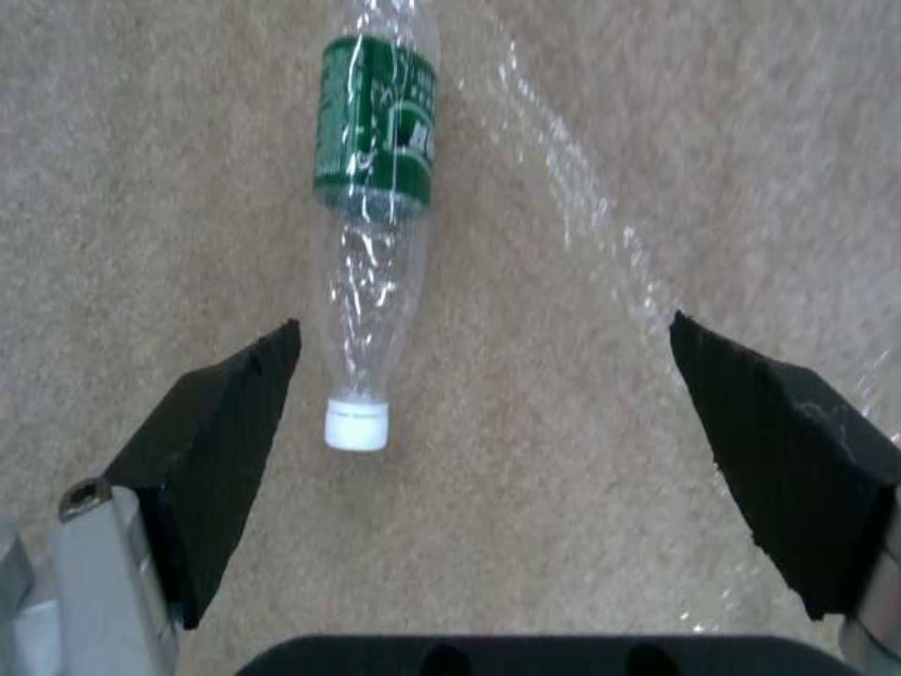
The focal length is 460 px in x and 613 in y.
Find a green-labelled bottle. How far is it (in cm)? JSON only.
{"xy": [376, 132], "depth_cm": 21.8}
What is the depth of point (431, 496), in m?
0.27
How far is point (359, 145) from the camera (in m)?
0.22
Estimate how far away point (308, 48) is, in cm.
27.6
